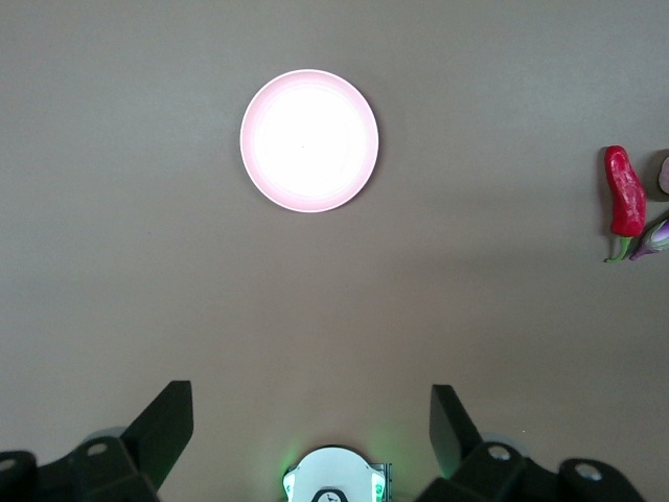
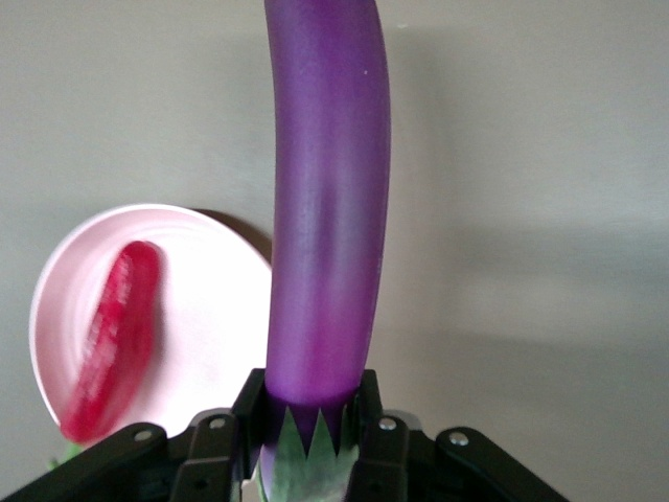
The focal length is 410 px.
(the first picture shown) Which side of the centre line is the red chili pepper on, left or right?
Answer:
Right.
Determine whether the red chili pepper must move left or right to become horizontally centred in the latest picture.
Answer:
Right.
